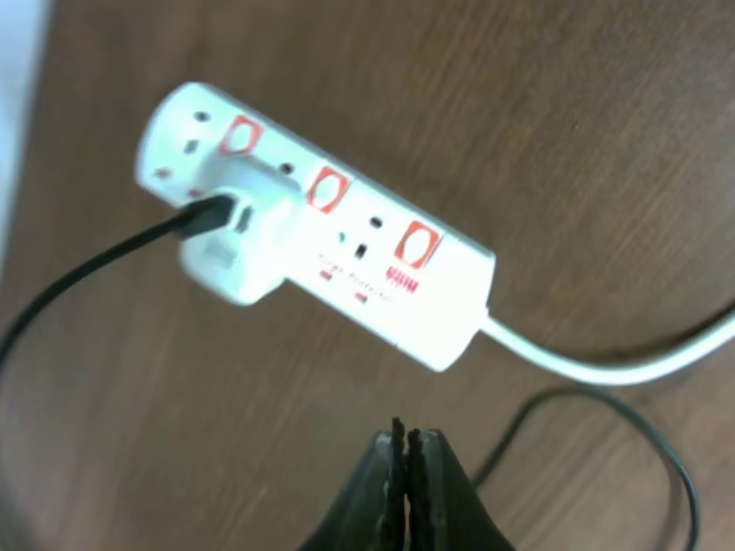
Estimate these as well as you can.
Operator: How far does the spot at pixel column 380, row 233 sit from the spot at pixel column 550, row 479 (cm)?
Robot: roughly 17.7 cm
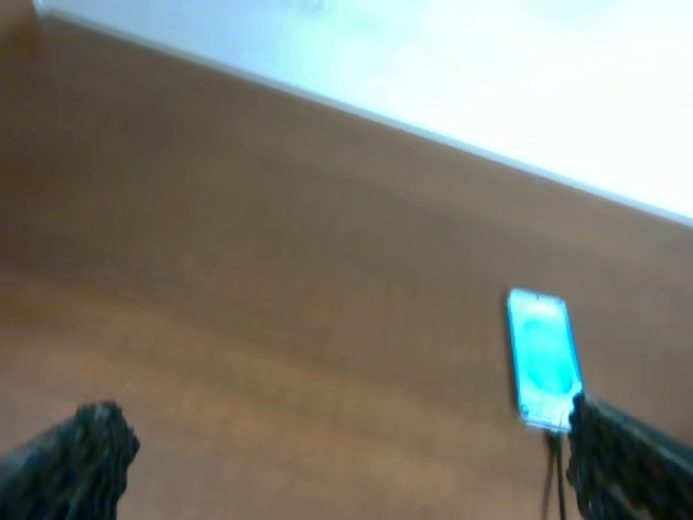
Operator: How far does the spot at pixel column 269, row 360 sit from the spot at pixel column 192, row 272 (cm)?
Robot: roughly 11.9 cm
